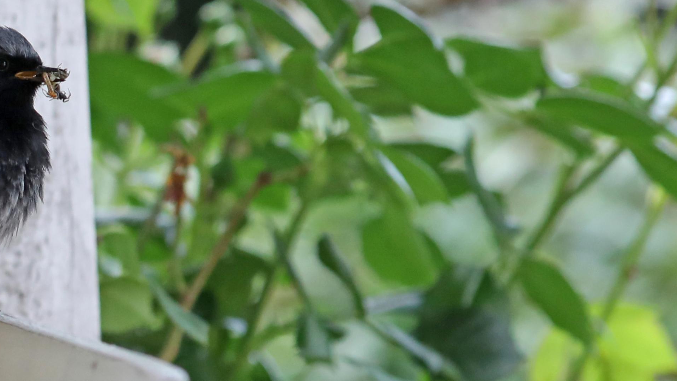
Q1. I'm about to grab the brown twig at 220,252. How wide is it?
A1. 0.006 m

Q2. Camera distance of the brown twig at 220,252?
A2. 0.754 m

